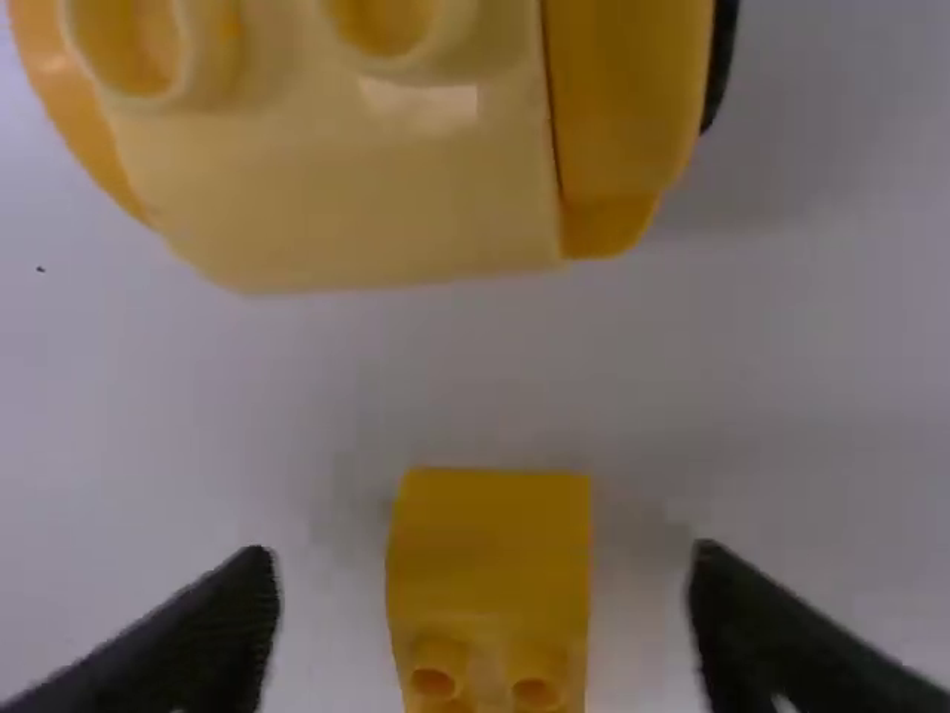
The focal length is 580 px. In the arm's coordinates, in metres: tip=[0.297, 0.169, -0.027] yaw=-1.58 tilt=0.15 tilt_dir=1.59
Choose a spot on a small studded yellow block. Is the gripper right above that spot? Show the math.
Small studded yellow block: at (490, 544)
Going straight down, the gripper lands at: (481, 576)
Offset right in the picture ≈ 0.003 m
Offset up in the picture ≈ 0.013 m
Picture right, in the arm's axes = (cos(yaw), sin(yaw)) = (cos(-1.58), sin(-1.58)) = (-0.009, -1.000)
Picture up, in the arm's axes = (-sin(yaw), cos(yaw)) = (1.000, -0.009)
Move = offset right × picture right + offset up × picture up = 0.003 × (-0.009, -1.000) + 0.013 × (1.000, -0.009) = (0.013, -0.003) m
Goal = tip + move = (0.297, 0.169) + (0.013, -0.003) = (0.310, 0.166) m
Distance to move = √(0.013² + (-0.003)²) = 0.013 m
Lined up (within 0.02 m)? 0.013 < 0.02, so yes
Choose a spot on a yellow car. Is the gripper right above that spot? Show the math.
Yellow car: at (358, 193)
Going straight down, the gripper lands at: (481, 576)
Offset right in the picture ≈ -0.004 m
Offset up in the picture ≈ 0.065 m
Picture right, in the arm's axes = (cos(yaw), sin(yaw)) = (cos(-1.58), sin(-1.58)) = (-0.009, -1.000)
Picture up, in the arm's axes = (-sin(yaw), cos(yaw)) = (1.000, -0.009)
Move = offset right × picture right + offset up × picture up = -0.004 × (-0.009, -1.000) + 0.065 × (1.000, -0.009) = (0.065, 0.003) m
Goal = tip + move = (0.297, 0.169) + (0.065, 0.003) = (0.362, 0.172) m
Distance to move = √(0.065² + 0.003²) = 0.065 m
Lined up (within 0.02 m)? 0.065 ≥ 0.02, so no
